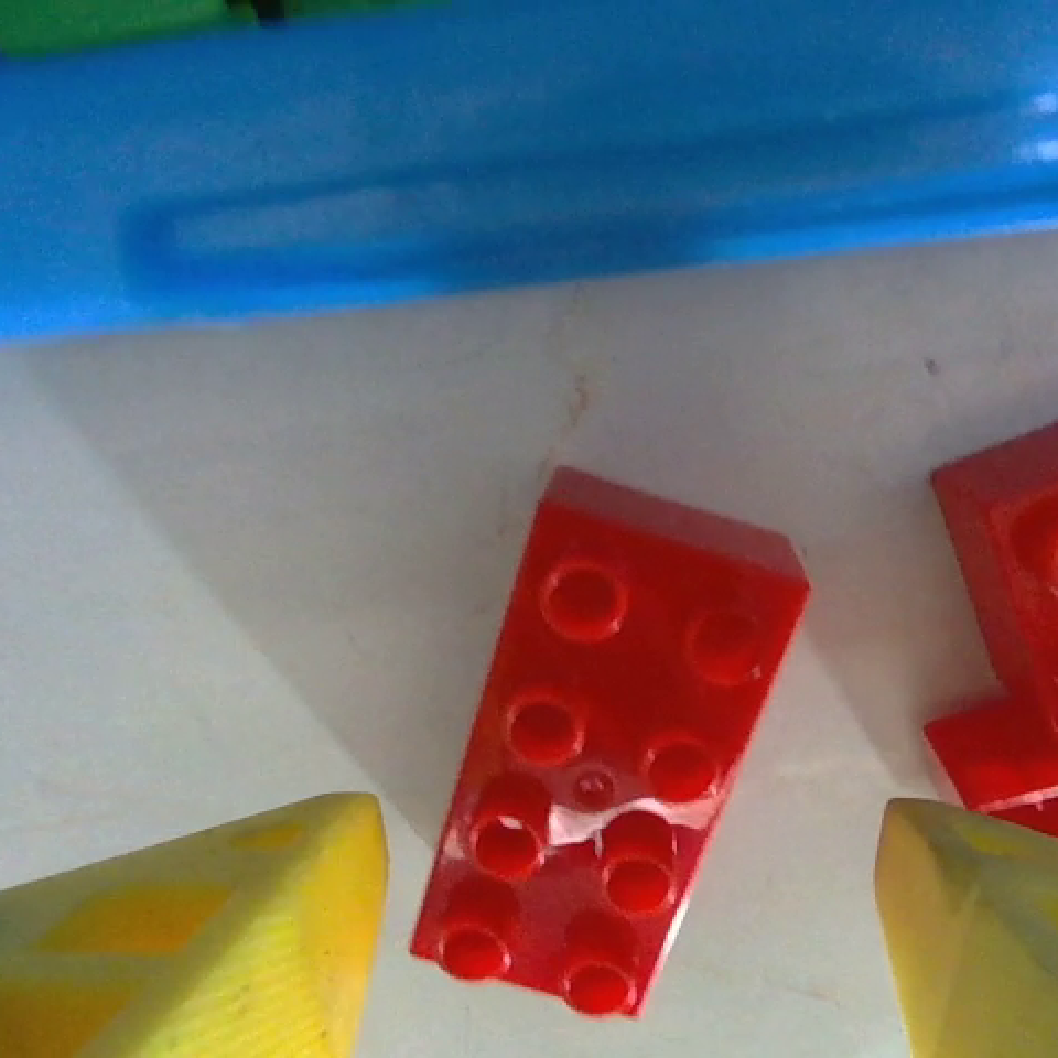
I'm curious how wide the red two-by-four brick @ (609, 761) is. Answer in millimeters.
30
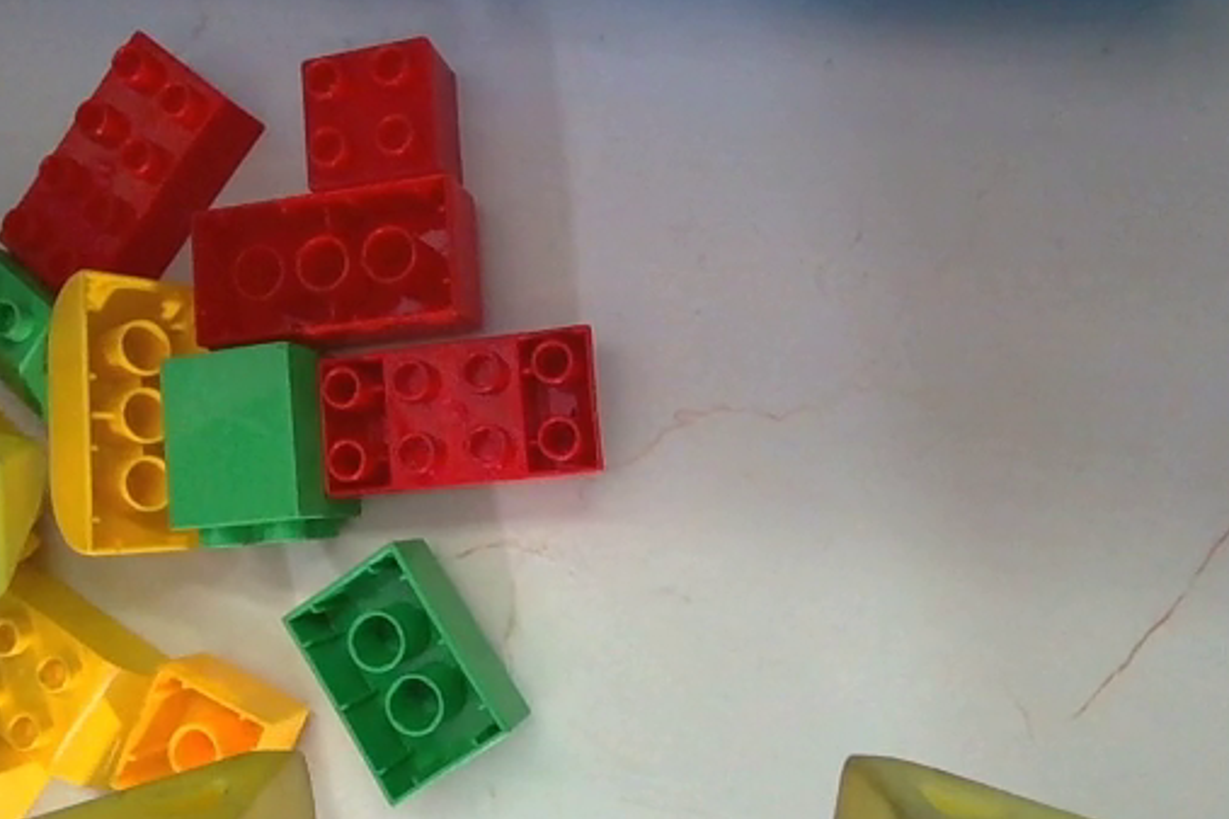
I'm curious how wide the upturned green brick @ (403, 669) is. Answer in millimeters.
35
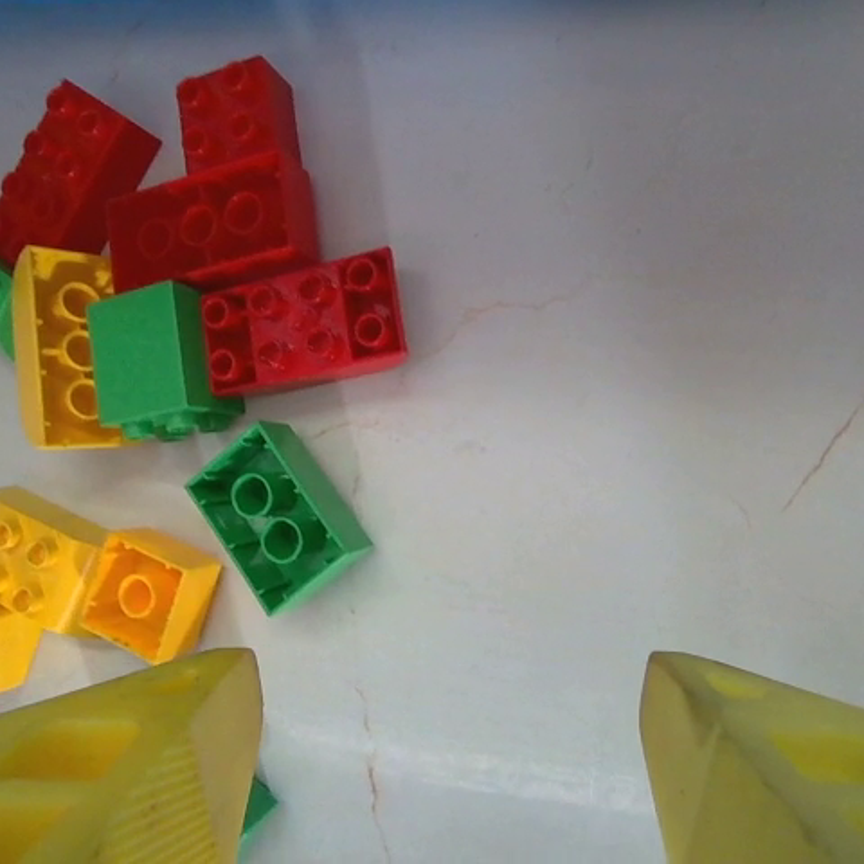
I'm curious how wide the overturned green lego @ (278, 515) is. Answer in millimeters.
36
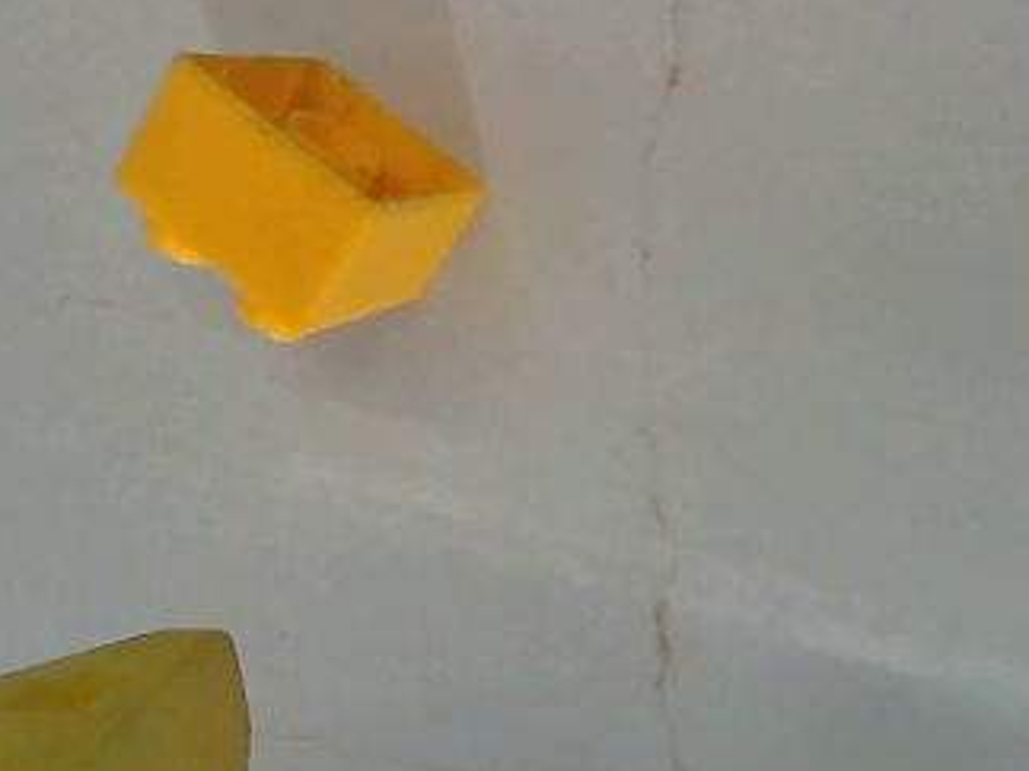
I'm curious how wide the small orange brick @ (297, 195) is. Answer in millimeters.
42
